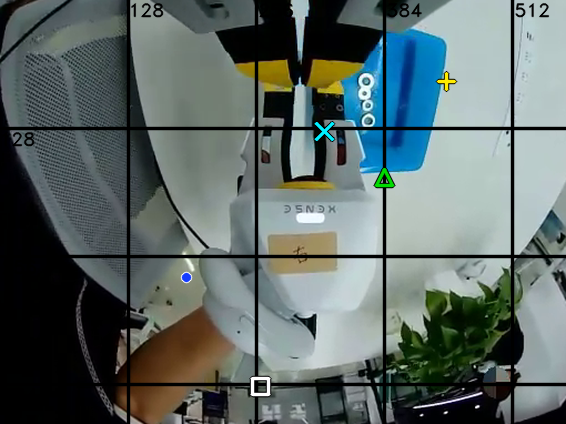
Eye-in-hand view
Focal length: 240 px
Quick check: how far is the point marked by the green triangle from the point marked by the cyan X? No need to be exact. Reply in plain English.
Roughly 21 centimeters.

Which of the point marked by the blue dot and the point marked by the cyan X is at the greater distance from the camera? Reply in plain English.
The point marked by the blue dot is further.

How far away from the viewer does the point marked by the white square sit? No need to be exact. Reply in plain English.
Roughly 501 centimeters from the viewpoint.

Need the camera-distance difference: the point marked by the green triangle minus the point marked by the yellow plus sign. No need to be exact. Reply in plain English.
I'd say 11 centimeters.

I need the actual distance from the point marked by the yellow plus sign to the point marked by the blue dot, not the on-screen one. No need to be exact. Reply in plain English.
Around 206 centimeters.

